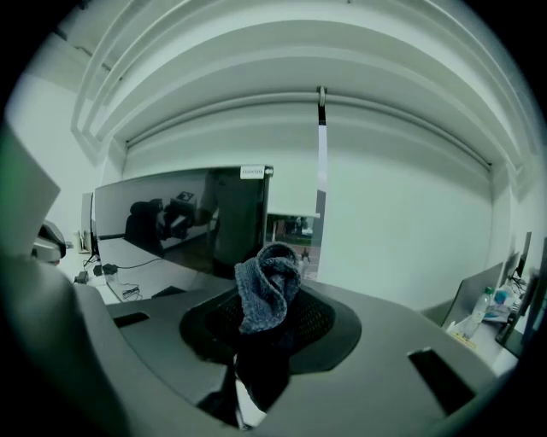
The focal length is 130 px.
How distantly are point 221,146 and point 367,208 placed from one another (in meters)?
0.758

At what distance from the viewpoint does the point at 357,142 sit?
0.478 meters

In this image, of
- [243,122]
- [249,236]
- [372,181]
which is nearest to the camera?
[249,236]

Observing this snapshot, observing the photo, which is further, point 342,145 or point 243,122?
point 243,122

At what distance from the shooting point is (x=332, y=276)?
0.513 metres

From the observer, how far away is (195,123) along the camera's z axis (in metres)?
0.640

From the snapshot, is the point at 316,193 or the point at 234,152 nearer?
the point at 316,193

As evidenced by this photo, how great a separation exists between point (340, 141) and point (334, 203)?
28.9 centimetres

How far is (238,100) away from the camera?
1.782ft

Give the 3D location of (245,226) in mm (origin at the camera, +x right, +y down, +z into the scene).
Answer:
(-25, 9, 117)

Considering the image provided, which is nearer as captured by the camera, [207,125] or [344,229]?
[344,229]

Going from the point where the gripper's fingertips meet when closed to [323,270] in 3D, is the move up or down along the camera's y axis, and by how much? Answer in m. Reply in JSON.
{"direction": "down", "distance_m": 0.182}

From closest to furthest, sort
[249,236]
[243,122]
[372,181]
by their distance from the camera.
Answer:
[249,236]
[372,181]
[243,122]

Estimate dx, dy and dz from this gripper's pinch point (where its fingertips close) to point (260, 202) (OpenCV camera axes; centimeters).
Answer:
(-0.4, -6.5, 0.7)

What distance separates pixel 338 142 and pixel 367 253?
1.675 ft

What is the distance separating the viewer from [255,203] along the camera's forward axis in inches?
4.46

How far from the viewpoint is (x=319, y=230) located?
1.722 ft

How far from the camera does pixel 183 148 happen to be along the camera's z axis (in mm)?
655

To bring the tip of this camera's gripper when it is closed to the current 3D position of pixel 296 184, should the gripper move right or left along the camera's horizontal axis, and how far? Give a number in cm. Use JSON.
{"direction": "right", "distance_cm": 10.7}

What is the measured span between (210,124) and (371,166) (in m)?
0.872

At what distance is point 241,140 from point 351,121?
54.8 centimetres

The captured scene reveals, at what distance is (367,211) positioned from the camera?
0.480 metres

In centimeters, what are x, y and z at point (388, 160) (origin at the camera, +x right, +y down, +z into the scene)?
(53.7, -26.3, 45.1)

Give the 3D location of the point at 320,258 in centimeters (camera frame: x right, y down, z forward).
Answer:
(20.8, 18.0, 52.4)

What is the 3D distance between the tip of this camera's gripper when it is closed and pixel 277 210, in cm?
45.6

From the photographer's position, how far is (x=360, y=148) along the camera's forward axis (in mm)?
477

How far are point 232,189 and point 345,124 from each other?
26.40 inches
